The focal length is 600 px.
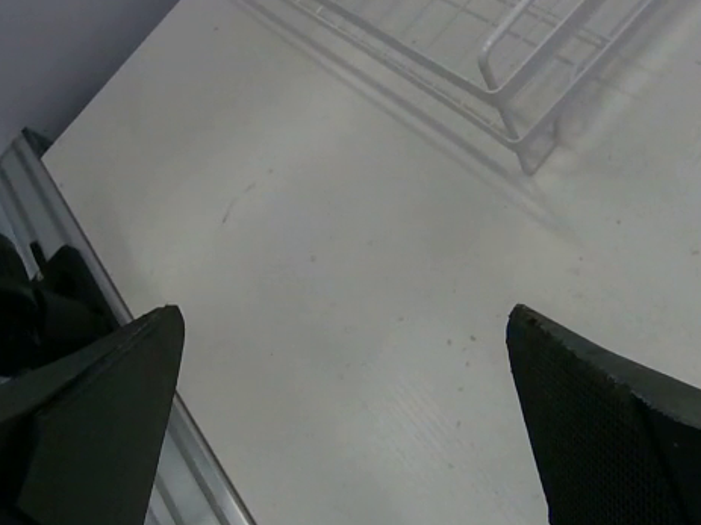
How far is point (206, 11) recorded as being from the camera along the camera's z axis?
1.937ft

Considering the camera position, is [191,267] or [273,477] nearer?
[273,477]

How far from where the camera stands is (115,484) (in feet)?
0.36

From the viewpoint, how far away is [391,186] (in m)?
0.43

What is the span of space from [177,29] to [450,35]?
0.997 feet

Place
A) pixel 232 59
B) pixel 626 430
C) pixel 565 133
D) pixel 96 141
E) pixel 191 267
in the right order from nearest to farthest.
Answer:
1. pixel 626 430
2. pixel 565 133
3. pixel 191 267
4. pixel 232 59
5. pixel 96 141

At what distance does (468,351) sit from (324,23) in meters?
0.31

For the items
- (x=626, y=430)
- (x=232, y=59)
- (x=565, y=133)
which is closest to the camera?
(x=626, y=430)

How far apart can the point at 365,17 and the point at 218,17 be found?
0.17 meters

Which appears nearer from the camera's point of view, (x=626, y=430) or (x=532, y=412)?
(x=626, y=430)

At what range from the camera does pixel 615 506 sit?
0.298ft

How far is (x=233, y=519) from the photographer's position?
40.0 centimetres

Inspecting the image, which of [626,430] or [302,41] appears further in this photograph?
[302,41]

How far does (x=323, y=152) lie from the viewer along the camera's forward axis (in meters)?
0.47

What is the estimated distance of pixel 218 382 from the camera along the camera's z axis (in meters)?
0.44

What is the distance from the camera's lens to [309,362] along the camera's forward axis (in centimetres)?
41.5

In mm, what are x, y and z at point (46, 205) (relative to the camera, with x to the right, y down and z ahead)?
(-309, -58, 597)

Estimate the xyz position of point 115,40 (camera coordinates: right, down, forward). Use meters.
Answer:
(-0.262, -0.249, 0.650)

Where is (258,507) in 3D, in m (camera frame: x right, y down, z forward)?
(-0.061, 0.162, 0.398)

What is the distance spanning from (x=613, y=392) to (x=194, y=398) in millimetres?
398

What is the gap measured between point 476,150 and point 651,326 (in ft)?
0.52

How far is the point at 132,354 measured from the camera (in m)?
0.12

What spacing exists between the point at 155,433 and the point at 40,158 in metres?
0.60
